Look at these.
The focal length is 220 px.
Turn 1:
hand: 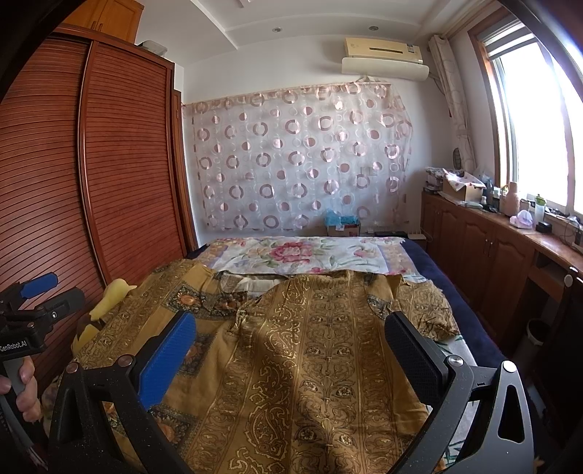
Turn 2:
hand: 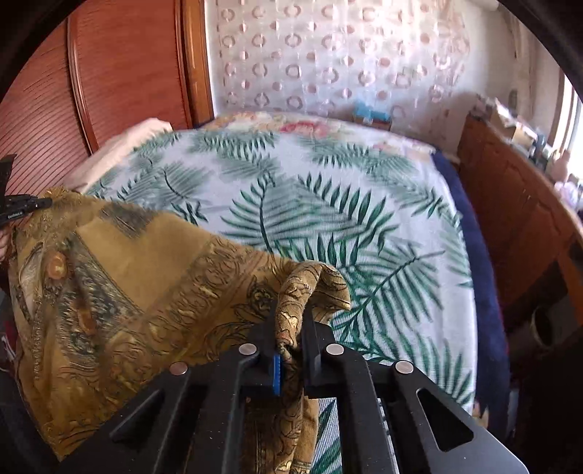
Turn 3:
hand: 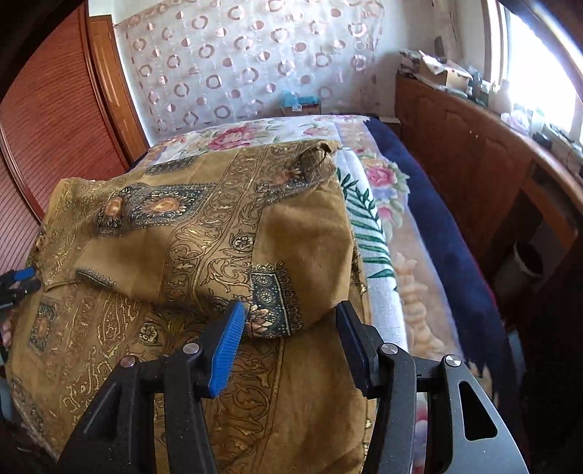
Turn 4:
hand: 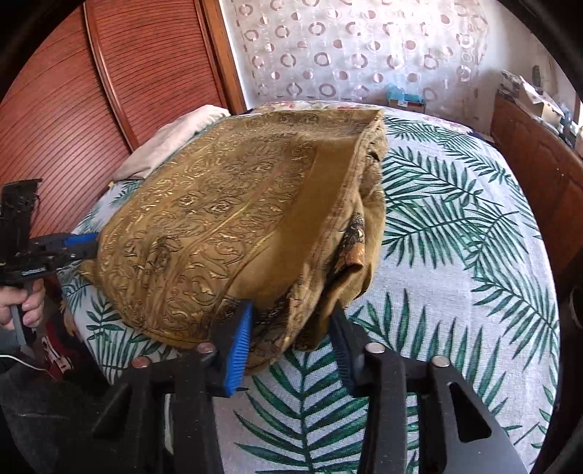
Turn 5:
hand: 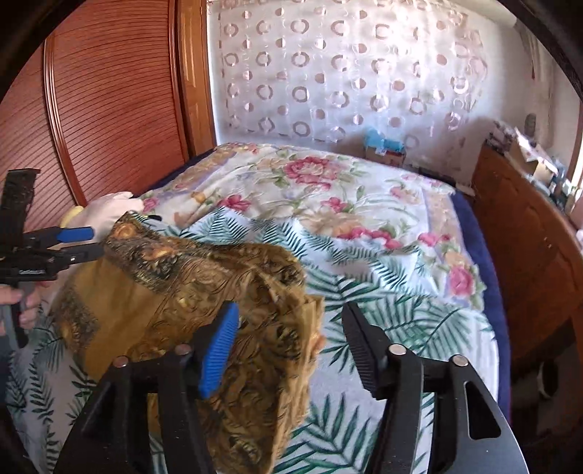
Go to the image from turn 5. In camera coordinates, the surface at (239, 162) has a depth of 109 cm.
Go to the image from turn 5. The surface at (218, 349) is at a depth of 8 cm.
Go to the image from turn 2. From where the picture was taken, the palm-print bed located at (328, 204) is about 18 cm away.
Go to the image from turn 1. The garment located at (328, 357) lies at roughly 28 cm from the camera.
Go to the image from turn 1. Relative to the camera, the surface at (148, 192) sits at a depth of 104 cm.
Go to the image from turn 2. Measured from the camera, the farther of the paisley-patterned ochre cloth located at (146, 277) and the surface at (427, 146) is the surface at (427, 146).
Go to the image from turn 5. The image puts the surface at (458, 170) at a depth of 141 cm.
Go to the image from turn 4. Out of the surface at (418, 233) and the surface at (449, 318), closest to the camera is the surface at (449, 318).
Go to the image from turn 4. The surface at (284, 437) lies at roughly 10 cm from the camera.
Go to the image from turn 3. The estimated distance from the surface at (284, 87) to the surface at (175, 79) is 101 cm.
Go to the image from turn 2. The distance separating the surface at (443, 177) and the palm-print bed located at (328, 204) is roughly 94 cm.
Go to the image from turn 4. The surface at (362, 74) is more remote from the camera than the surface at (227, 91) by 26 cm.
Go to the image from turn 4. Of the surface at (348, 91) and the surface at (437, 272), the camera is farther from the surface at (348, 91).
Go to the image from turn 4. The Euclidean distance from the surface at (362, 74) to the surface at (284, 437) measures 216 cm.
